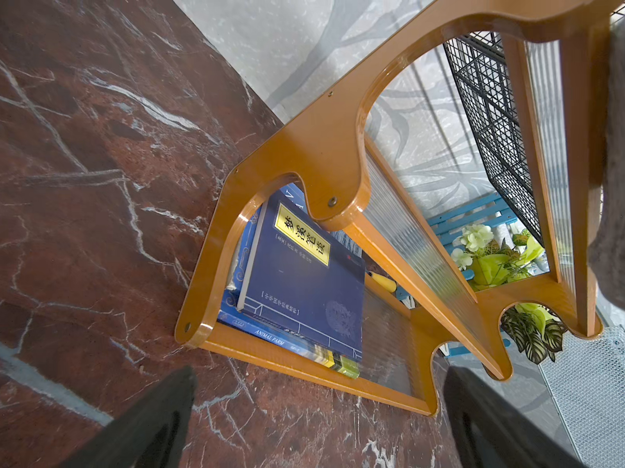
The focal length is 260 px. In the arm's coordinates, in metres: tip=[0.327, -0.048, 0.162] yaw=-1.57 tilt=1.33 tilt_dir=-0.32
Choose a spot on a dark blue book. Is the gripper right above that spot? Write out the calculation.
Dark blue book: pixel (303, 283)
Going straight down, the gripper lands at: (132, 420)
Gap right in the image ~ 0.099 m
Gap up in the image ~ 0.120 m
Image right, in the arm's axes = (cos(yaw), sin(yaw)) = (cos(-1.57), sin(-1.57)) = (0.001, -1.000)
Image up, in the arm's axes = (-sin(yaw), cos(yaw)) = (1.000, 0.001)
Move = gap right * image right + gap up * image up = 0.099 * (0.001, -1.000) + 0.120 * (1.000, 0.001) = (0.120, -0.099) m
New position = tip + move = (0.327, -0.048) + (0.120, -0.099) = (0.447, -0.147) m
Distance to move = sqrt(0.120**2 + (-0.099)**2) = 0.156 m
Lined up (within 0.02 m)? 0.156 >= 0.02, so no
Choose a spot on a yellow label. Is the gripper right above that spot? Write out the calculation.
Yellow label: pixel (298, 231)
Going straight down, the gripper lands at: (132, 420)
Gap right in the image ~ 0.079 m
Gap up in the image ~ 0.171 m
Image right, in the arm's axes = (cos(yaw), sin(yaw)) = (cos(-1.57), sin(-1.57)) = (0.001, -1.000)
Image up, in the arm's axes = (-sin(yaw), cos(yaw)) = (1.000, 0.001)
Move = gap right * image right + gap up * image up = 0.079 * (0.001, -1.000) + 0.171 * (1.000, 0.001) = (0.171, -0.079) m
New position = tip + move = (0.327, -0.048) + (0.171, -0.079) = (0.498, -0.127) m
Distance to move = sqrt(0.171**2 + (-0.079)**2) = 0.188 m
Lined up (within 0.02 m)? 0.188 >= 0.02, so no
